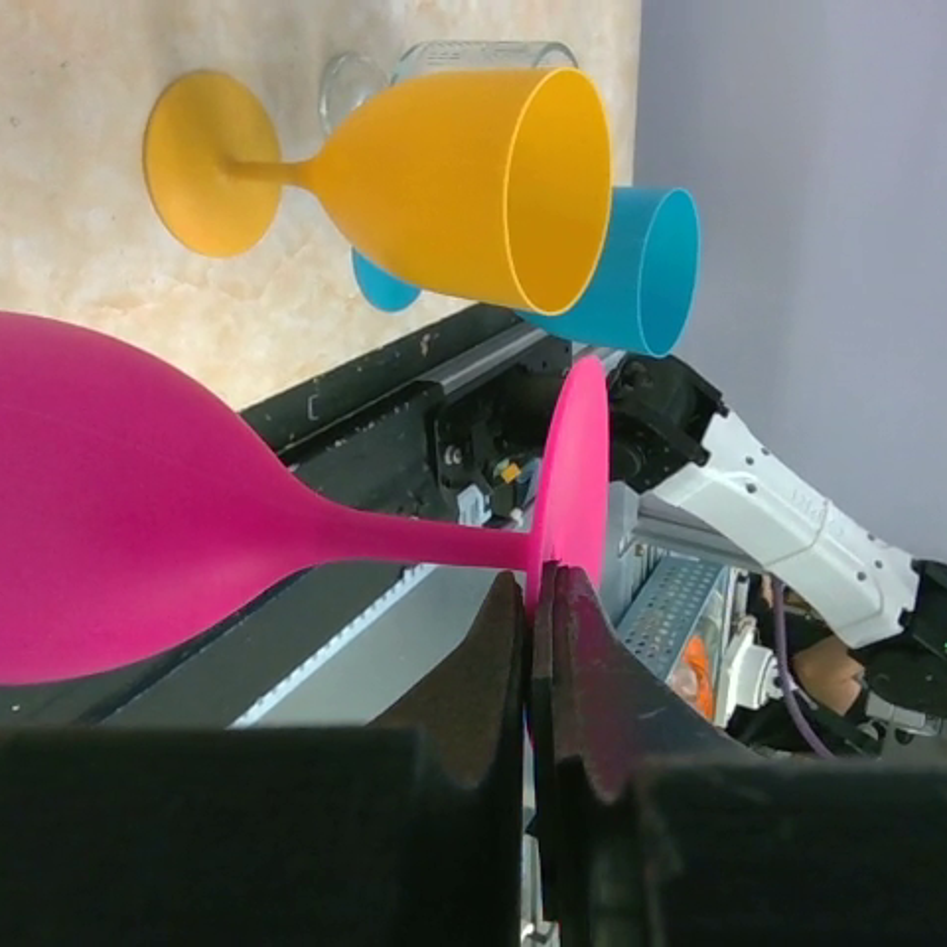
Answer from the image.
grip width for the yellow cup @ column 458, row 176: 7.3 cm.
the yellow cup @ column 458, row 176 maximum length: 11.0 cm.
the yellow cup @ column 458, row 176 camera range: 26.9 cm.
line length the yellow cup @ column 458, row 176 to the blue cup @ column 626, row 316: 14.0 cm.
